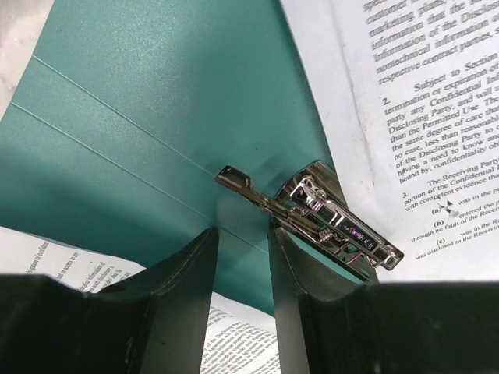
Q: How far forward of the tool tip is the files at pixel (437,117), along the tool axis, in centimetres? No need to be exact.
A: Something like 2 centimetres.
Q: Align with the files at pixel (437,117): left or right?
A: My answer: right.
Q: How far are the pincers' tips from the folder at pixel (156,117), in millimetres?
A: roughly 64 millimetres
